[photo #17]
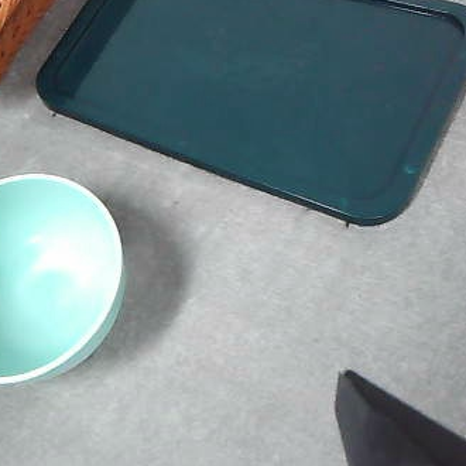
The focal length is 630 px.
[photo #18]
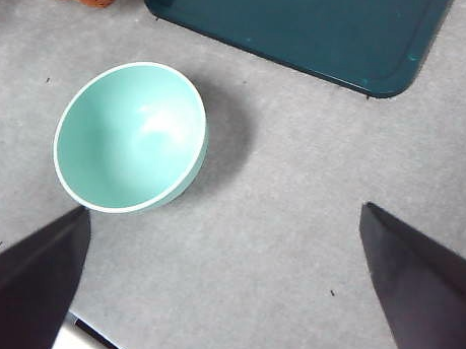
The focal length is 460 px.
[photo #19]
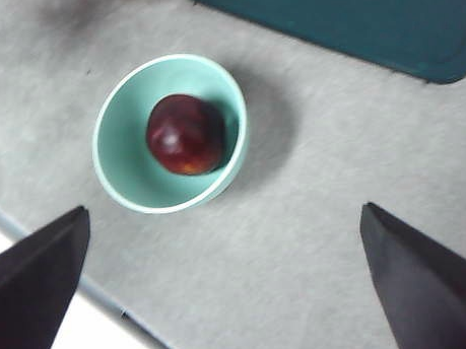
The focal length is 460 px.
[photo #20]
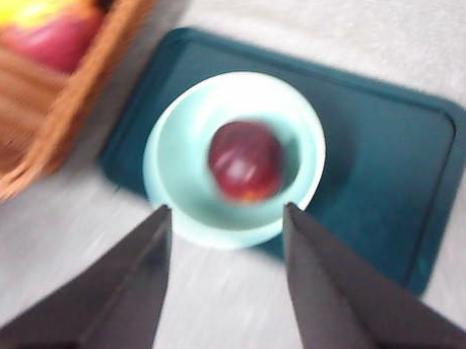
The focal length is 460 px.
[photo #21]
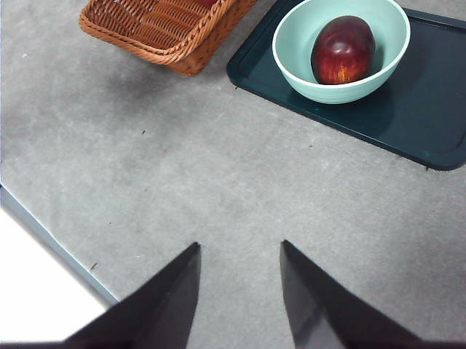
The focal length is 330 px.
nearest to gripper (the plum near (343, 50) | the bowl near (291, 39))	The plum
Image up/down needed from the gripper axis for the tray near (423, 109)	Up
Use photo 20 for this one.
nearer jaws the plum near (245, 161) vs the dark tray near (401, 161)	The plum
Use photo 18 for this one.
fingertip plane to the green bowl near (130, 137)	26 cm
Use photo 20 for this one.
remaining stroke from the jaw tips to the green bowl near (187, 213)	16 cm
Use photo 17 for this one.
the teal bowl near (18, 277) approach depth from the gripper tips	26 cm
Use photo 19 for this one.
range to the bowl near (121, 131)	37 cm
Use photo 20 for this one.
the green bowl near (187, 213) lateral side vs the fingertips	Left
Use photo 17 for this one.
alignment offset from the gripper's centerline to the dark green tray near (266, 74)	Right by 8 cm / up by 2 cm
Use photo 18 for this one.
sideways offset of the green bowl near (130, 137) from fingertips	Left by 8 cm
